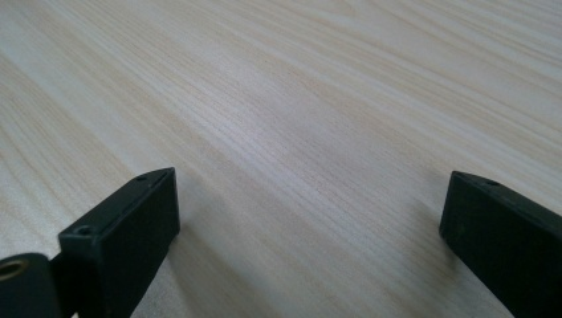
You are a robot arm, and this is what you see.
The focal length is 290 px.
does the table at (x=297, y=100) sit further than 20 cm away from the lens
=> no
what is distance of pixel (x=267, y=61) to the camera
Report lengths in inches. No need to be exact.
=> The depth of pixel (x=267, y=61) is 5 in.
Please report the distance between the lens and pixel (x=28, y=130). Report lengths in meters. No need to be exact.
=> The estimated depth of pixel (x=28, y=130) from the camera is 0.12 m.
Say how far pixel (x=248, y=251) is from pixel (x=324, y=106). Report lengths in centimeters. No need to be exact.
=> The Euclidean distance from pixel (x=248, y=251) to pixel (x=324, y=106) measures 7 cm.
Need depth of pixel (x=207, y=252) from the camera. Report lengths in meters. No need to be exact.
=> Pixel (x=207, y=252) lies at roughly 0.10 m from the camera.
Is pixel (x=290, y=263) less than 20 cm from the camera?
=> yes
